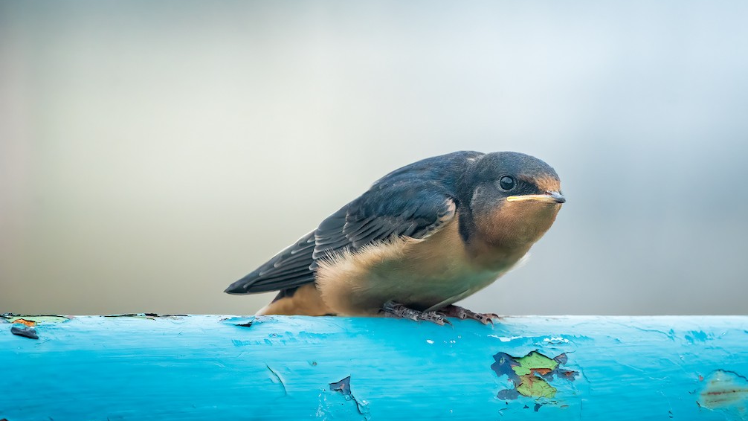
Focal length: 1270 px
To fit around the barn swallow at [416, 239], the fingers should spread 2.0 in.
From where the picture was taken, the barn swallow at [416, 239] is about 16.0 in away.
